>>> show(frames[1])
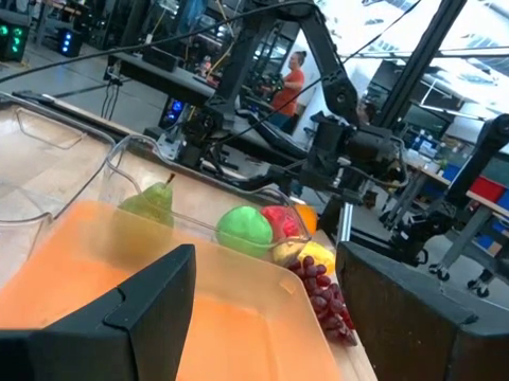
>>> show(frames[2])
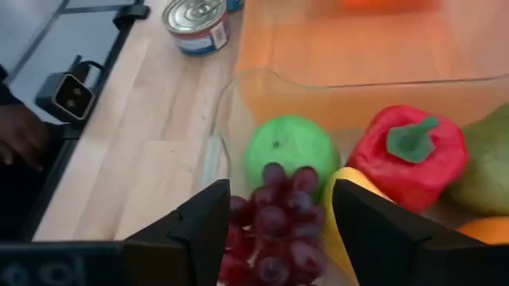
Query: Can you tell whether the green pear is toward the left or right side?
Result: right
